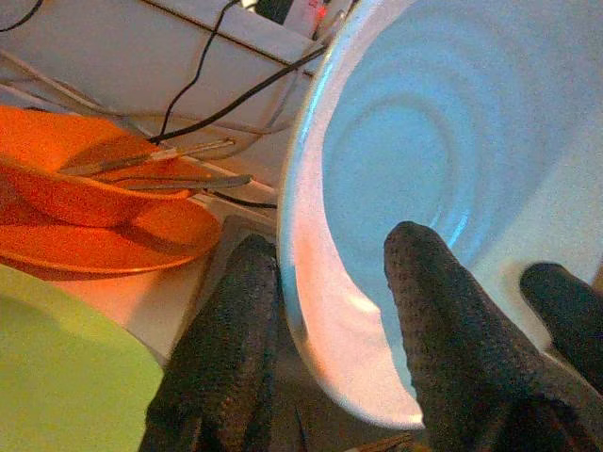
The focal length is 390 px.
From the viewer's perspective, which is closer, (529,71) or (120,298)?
(529,71)

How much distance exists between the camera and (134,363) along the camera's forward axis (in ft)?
0.677

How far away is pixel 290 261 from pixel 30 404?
16.9 centimetres

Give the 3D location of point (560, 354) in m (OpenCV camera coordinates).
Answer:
(0.113, 0.055, 0.166)

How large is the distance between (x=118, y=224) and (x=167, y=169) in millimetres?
90

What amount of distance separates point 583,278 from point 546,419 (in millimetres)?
152

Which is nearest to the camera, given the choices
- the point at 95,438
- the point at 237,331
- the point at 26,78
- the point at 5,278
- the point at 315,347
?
the point at 237,331

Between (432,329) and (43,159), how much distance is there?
39.0 cm

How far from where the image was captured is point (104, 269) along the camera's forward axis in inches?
10.57

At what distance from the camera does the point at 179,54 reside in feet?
1.514

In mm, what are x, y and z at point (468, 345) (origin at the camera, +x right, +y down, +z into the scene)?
(27, 19, 62)

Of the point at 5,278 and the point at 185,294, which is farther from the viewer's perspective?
the point at 185,294

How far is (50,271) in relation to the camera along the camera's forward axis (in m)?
0.260

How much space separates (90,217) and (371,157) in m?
0.254

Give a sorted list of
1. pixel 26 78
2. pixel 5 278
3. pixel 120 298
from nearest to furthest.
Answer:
1. pixel 5 278
2. pixel 120 298
3. pixel 26 78

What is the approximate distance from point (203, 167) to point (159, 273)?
236mm

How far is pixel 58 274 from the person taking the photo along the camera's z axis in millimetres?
263

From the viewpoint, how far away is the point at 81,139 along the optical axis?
0.382m

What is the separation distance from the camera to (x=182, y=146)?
494 millimetres

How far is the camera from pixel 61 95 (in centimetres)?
46.6

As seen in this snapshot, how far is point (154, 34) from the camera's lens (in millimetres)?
452

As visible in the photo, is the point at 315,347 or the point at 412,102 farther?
the point at 412,102

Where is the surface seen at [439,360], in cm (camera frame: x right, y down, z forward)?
(2.4, 2.3, 6.6)
